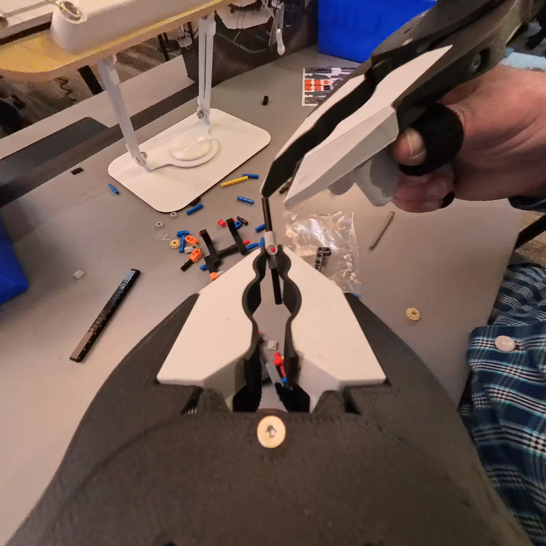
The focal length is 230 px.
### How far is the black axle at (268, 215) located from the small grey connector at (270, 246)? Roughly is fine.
22 mm

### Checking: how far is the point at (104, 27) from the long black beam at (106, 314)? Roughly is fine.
244 mm

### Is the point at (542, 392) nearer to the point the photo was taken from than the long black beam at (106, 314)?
yes

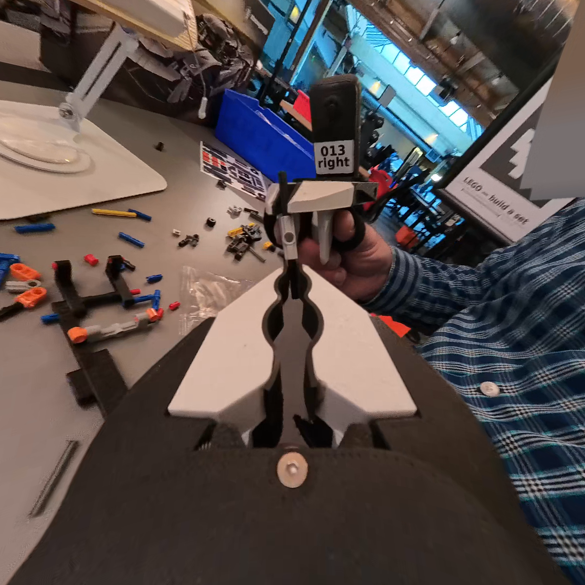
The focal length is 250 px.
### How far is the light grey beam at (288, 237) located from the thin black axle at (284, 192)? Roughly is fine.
24 mm

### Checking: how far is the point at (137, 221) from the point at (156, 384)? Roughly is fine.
279 mm

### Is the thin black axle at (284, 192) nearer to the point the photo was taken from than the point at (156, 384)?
no

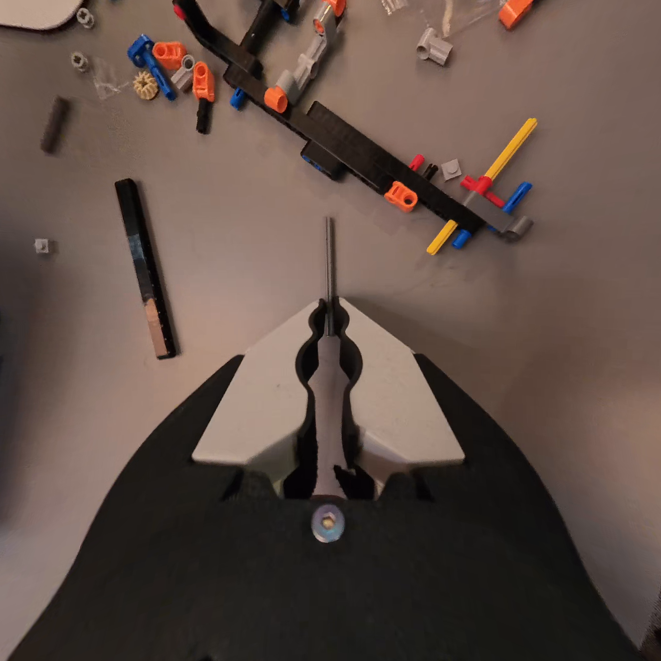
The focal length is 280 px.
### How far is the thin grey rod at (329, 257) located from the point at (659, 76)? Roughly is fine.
171 mm

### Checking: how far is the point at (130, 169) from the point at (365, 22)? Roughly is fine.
147 mm

